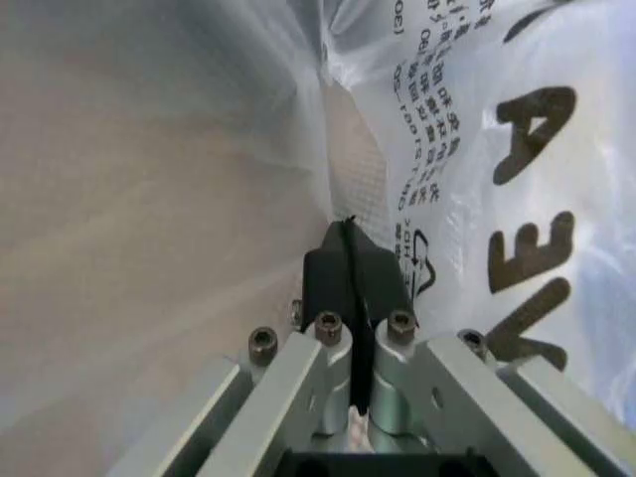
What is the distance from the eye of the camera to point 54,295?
23.0 centimetres

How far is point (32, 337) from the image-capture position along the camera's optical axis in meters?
0.222

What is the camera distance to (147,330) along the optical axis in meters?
0.268

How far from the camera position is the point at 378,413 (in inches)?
3.85

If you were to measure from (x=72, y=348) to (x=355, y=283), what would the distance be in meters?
0.236

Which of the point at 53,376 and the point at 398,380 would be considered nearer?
the point at 398,380

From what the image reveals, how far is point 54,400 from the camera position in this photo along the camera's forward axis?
0.230 m

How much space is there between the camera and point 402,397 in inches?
3.64

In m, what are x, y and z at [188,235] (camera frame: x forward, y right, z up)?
(0.288, -0.114, 0.003)

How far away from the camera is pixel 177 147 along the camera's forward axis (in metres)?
0.282

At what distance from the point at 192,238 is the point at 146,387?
100 millimetres

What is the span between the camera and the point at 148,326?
0.269 metres

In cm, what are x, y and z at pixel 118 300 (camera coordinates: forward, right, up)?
(25.6, -15.8, -3.7)

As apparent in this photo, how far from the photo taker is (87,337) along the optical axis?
243 millimetres

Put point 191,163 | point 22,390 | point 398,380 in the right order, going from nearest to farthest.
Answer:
point 398,380
point 22,390
point 191,163

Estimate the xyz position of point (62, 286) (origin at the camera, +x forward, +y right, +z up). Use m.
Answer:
(0.233, -0.185, -0.026)

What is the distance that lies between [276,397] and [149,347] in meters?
0.243

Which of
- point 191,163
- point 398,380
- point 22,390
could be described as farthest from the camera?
point 191,163

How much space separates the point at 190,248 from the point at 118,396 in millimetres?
103

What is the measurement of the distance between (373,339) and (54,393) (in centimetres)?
25.3

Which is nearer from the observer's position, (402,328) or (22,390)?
(402,328)

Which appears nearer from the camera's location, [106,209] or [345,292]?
[345,292]

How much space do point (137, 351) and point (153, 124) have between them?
5.58 inches
